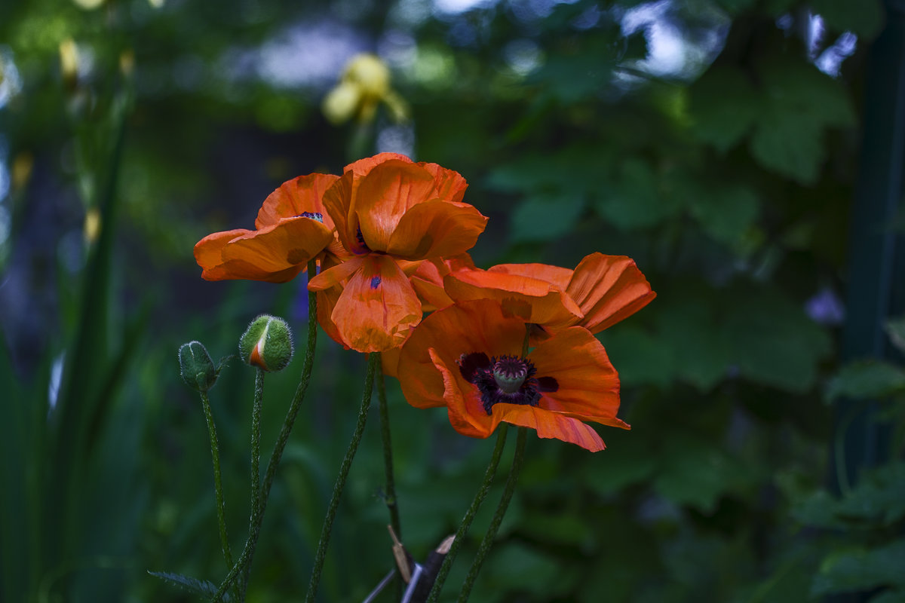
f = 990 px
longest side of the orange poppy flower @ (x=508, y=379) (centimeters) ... 10.1
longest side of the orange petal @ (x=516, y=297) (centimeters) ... 6.1
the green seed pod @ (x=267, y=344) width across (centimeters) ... 2.4
